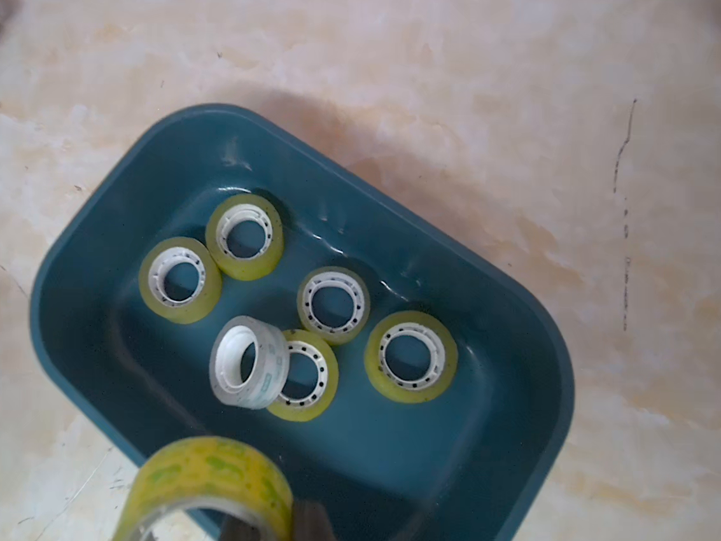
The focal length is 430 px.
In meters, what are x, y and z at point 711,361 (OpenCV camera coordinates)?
(0.195, 0.051, 0.295)

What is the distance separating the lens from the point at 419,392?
246 millimetres

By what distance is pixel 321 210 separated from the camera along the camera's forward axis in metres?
0.259

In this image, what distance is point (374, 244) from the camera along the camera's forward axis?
25.6 centimetres

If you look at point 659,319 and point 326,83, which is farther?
point 326,83

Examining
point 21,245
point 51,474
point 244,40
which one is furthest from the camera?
point 244,40

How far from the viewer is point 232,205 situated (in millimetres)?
265

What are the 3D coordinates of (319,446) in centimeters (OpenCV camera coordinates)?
(-2.5, 9.7, 24.8)

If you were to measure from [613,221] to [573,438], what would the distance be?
0.434 ft

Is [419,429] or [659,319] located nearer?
[419,429]

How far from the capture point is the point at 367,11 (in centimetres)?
35.4

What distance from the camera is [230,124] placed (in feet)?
0.779

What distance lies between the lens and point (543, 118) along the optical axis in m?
0.337

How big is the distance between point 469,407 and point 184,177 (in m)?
0.215

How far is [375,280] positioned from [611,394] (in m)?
0.146

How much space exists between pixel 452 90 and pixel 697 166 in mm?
161

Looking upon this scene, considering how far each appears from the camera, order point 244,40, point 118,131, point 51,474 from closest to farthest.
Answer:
point 51,474 → point 118,131 → point 244,40

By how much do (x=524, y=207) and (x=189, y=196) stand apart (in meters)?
0.220

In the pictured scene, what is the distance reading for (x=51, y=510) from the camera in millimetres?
217

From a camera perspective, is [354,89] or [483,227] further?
[354,89]

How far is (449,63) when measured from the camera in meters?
0.345

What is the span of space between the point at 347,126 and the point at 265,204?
90mm

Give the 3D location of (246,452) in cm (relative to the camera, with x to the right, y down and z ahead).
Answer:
(-2.7, 4.0, 9.5)
